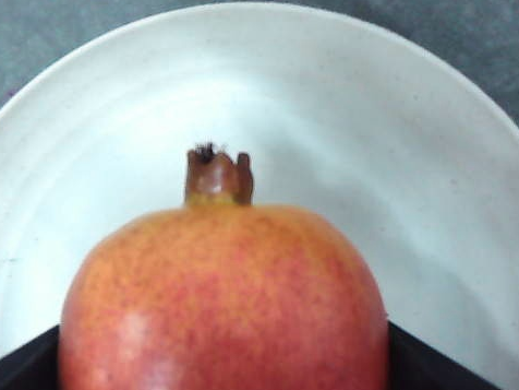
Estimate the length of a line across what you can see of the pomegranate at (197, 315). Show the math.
Physical size ≈ 6.9 cm
Endpoints: (62, 315), (385, 315)
Size in pixels = 385 − 62 = 323 px
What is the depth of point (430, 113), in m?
0.151
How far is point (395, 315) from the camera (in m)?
0.159
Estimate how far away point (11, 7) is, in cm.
19.0
